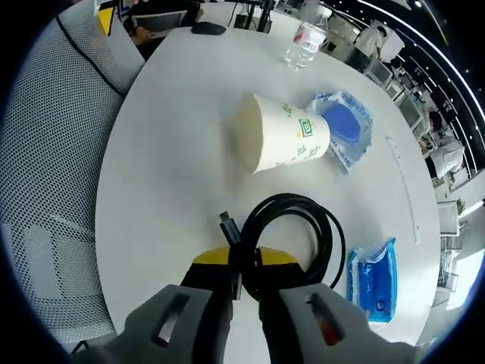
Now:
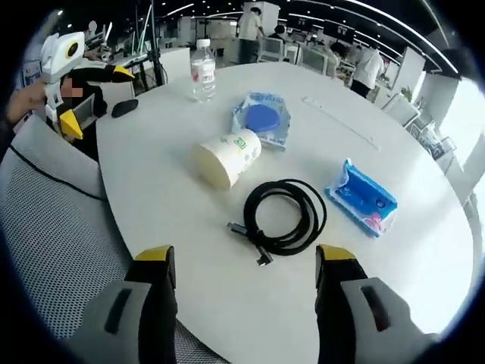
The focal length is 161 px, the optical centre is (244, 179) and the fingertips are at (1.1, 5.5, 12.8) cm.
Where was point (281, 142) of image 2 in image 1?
[348, 162]
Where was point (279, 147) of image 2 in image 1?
[342, 167]
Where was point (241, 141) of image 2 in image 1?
[308, 126]
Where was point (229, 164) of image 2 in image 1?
[273, 142]
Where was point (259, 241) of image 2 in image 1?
[242, 265]
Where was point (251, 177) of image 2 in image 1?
[290, 177]
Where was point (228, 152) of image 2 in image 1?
[283, 127]
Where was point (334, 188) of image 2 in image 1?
[360, 257]
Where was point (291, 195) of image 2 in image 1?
[319, 232]
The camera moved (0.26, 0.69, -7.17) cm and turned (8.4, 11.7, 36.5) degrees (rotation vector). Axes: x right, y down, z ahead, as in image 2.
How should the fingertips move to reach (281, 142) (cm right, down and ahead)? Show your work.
In image 1: (348, 162)
Lens distortion: too large to triangulate
Depth by eye ≈ 28.3 cm
Right of the camera ≈ 6.7 cm
Down from the camera ≈ -6.7 cm
From the fingertips = (right, down, depth) − fingertips = (6.7, -6.7, 28.3) − (1.1, 5.5, 12.8) = (5.6, -12.2, 15.5) cm
Would closing now pinch that exact spot? no
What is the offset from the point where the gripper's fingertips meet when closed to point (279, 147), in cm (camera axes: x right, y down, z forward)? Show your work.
In image 1: (342, 167)
Lens distortion: too large to triangulate
Depth by eye ≈ 27.5 cm
Right of the camera = (x − centre x) × depth / focal length = (279 − 244) × 27.5 / 161 = 6.0 cm
Down from the camera = (y − centre y) × depth / focal length = (147 − 179) × 27.5 / 161 = -5.5 cm
From the fingertips = (right, down, depth) − fingertips = (6.0, -5.5, 27.5) − (1.1, 5.5, 12.8) = (4.9, -11.0, 14.7) cm
Would closing now pinch that exact spot? no
